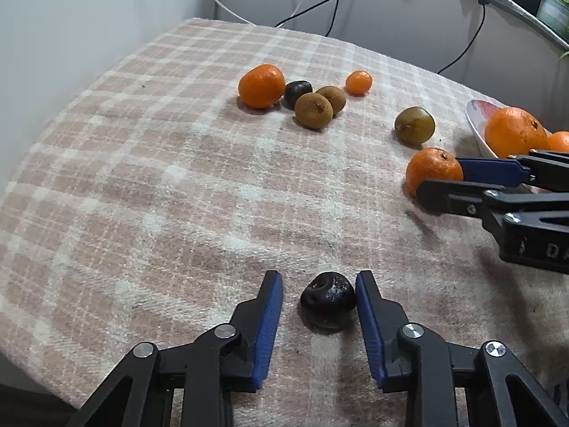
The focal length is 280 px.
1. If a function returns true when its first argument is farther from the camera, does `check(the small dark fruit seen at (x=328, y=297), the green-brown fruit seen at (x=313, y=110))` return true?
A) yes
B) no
B
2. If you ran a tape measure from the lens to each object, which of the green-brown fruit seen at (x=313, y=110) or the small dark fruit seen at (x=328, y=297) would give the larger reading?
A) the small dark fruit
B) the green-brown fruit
B
